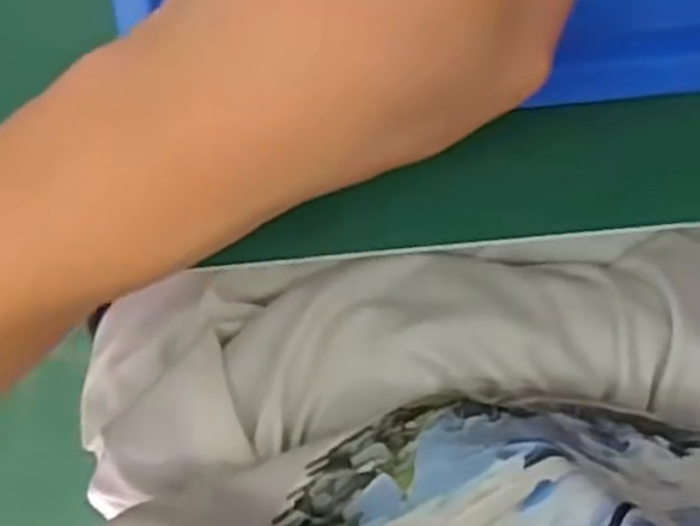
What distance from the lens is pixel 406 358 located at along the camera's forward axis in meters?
0.361

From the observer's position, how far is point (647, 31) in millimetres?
226

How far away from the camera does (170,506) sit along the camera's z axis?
33.7 cm

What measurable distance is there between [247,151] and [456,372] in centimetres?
20.6

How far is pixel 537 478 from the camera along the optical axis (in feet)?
0.929

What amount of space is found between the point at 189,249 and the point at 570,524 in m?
0.150

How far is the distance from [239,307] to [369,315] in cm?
6.4

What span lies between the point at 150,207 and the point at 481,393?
0.691 feet

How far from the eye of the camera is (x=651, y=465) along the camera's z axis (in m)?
0.296

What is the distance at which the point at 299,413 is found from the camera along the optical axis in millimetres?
372

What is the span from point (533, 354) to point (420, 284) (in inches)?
2.22

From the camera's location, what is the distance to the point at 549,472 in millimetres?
282

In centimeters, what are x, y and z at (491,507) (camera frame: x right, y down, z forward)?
(4.7, 7.7, 28.8)

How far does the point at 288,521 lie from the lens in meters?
0.320

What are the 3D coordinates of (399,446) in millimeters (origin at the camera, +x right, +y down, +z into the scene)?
(20, 63, 319)

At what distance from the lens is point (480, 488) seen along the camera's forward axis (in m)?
0.294

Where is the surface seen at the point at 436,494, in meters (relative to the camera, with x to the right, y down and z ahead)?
(0.031, 0.076, 0.303)
